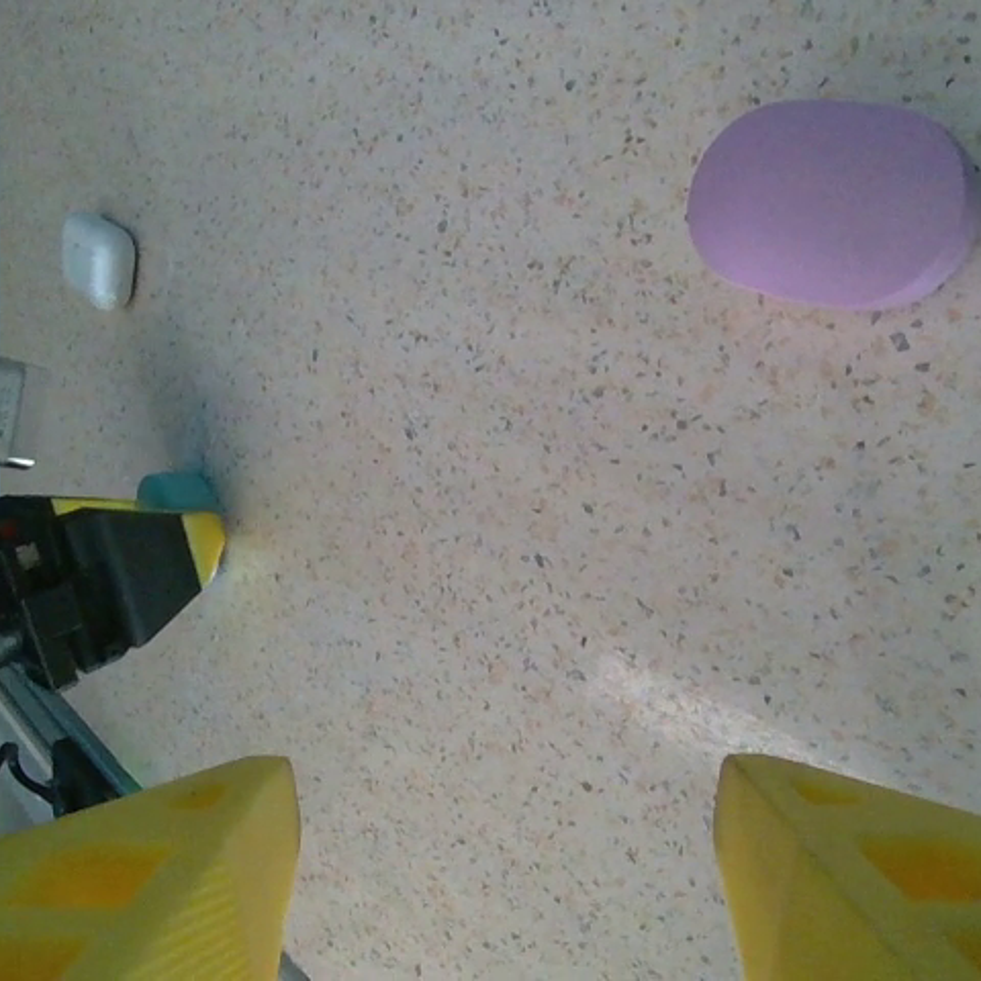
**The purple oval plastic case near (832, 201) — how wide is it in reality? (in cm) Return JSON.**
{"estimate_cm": 4.1}

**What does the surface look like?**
Pale and speckled, like terrazzo

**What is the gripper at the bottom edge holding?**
The gripper at the bottom edge isn't holding anything.

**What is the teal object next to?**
The yellow tip of the black device on the left

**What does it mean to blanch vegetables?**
Boil them briefly, then cool them in ice water

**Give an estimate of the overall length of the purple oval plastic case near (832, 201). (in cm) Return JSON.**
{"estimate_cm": 5.9}

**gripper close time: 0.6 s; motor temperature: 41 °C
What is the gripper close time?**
0.6 s

